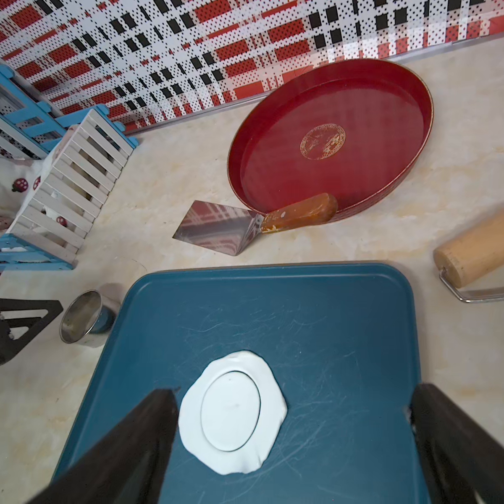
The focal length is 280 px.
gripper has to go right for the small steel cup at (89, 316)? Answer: Nope.
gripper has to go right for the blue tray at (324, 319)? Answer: Yep.
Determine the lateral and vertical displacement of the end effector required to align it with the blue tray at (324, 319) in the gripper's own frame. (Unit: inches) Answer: Right by 1.4 in, down by 4.1 in.
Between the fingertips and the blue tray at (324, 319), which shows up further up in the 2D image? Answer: The blue tray at (324, 319).
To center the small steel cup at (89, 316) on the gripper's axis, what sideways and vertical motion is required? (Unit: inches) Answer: Left by 10.8 in, down by 6.3 in.
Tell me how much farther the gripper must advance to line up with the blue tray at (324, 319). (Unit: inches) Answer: 6.6 in.
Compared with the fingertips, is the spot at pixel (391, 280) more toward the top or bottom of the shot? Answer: Top.
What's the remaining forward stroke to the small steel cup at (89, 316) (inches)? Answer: 9.4 in.
